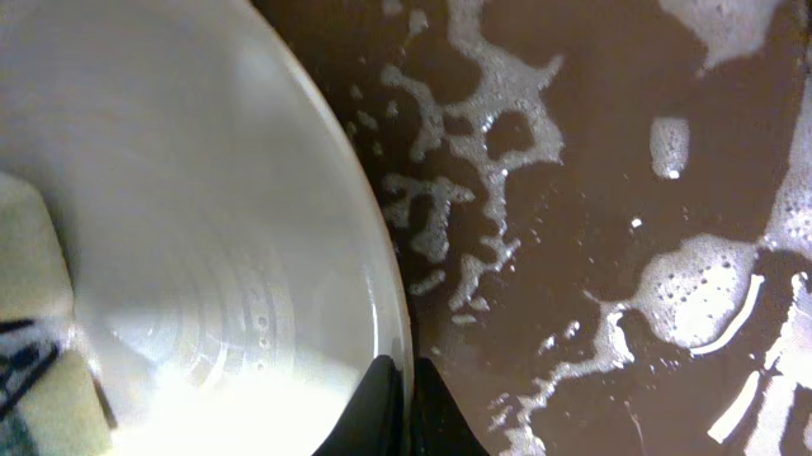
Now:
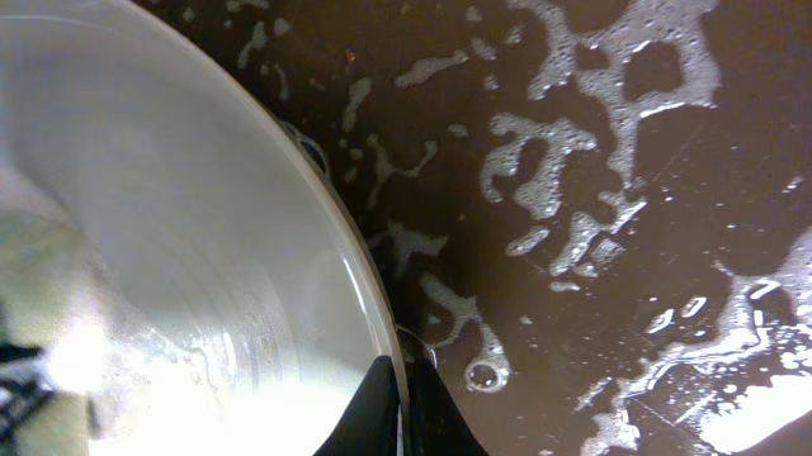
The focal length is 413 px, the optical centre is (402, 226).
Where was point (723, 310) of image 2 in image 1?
[596, 331]
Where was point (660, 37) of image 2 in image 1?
[510, 107]
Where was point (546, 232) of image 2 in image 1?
[441, 272]
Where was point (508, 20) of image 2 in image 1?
[386, 97]
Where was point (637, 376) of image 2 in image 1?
[535, 392]
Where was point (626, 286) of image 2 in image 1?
[514, 315]
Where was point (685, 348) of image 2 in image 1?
[571, 366]
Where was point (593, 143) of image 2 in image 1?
[469, 196]
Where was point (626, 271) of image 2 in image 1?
[512, 302]
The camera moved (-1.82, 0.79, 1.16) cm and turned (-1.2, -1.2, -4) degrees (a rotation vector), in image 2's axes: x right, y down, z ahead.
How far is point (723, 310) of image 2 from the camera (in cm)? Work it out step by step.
In image 1: (596, 331)
Lens distortion: small
Corrected for the turn = (596, 331) rotated by (1.2, 1.2, 4) degrees = (598, 336)
Disparity in x = 598 - 723 = -125 px
Pixels from centre = 598 - 402 = 196 px
Depth = (focal length * move right - pixels from centre * move ahead) / disparity = (413 * (-1.82) - 196 * 1.16) / (-125) = (-751.66 - 227.36) / (-125) = -979.02 / (-125) = 7.8 cm
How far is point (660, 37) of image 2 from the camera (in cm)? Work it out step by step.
In image 1: (510, 107)
Lens distortion: small
Corrected for the turn = (510, 107) rotated by (1.2, 1.2, 4) degrees = (528, 105)
Disparity in x = 528 - 660 = -132 px
Pixels from centre = 528 - 402 = 126 px
Depth = (focal length * move right - pixels from centre * move ahead) / disparity = (413 * (-1.82) - 126 * 1.16) / (-132) = (-751.66 - 146.16) / (-132) = -897.82 / (-132) = 6.8 cm
